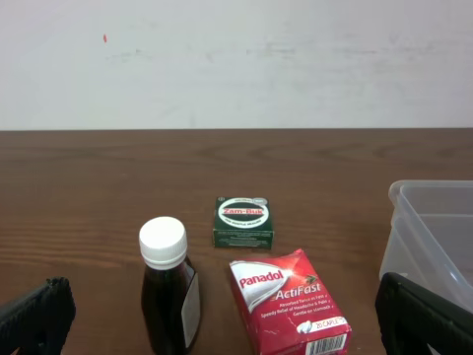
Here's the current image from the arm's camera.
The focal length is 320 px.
Which side of the image centre has room free of the container located at (x=458, y=243), left or right?
Left
Which side edge of the image, right or left, would the container located at (x=458, y=243) reach first if pushed sideways along the shortest route out?
Right
